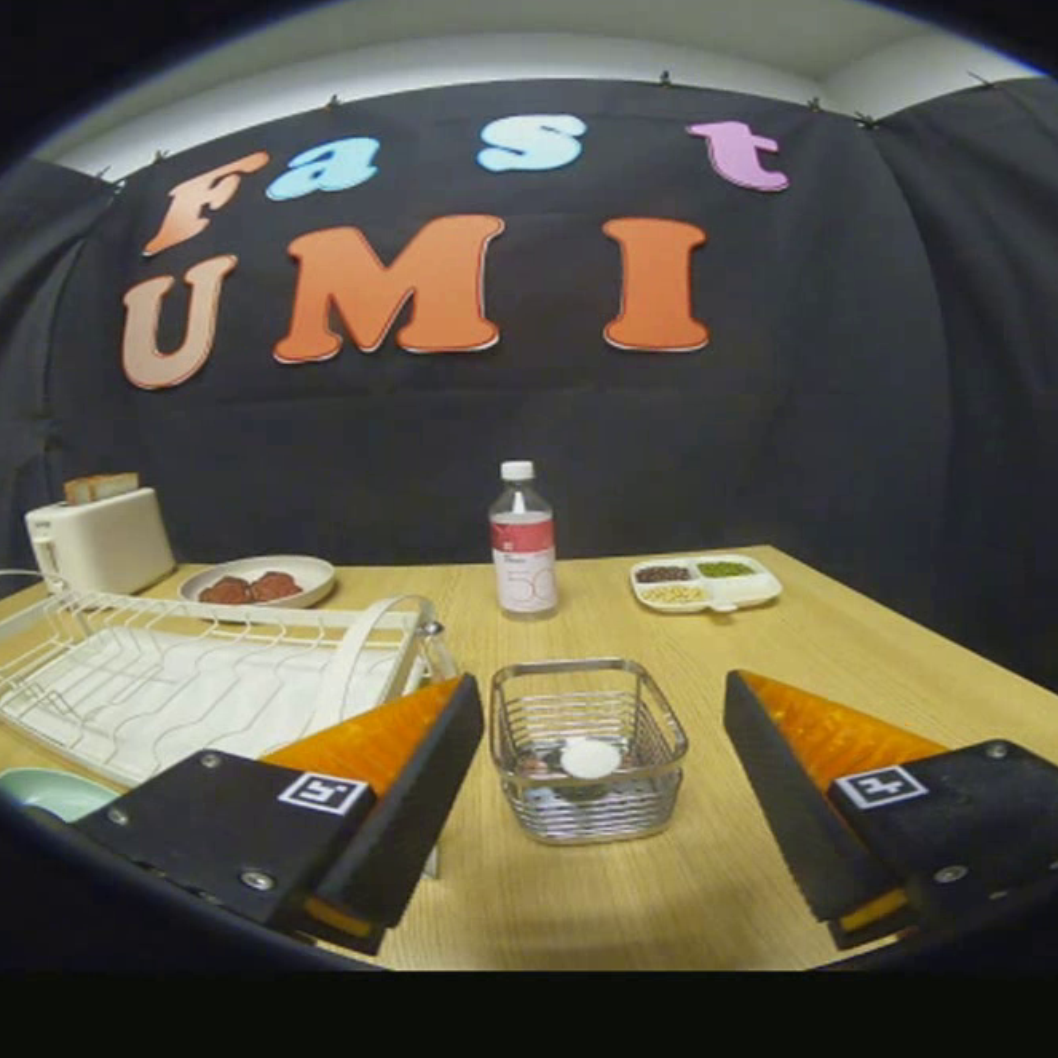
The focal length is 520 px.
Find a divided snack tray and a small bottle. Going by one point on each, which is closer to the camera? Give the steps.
Divided snack tray: pixel (704, 592), depth ≈ 54.0 cm
Small bottle: pixel (519, 513), depth ≈ 48.8 cm
Depths: 48.8 < 54.0
Answer: small bottle
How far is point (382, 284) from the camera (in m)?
0.68
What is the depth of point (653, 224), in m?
0.70
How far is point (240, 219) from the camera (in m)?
0.64
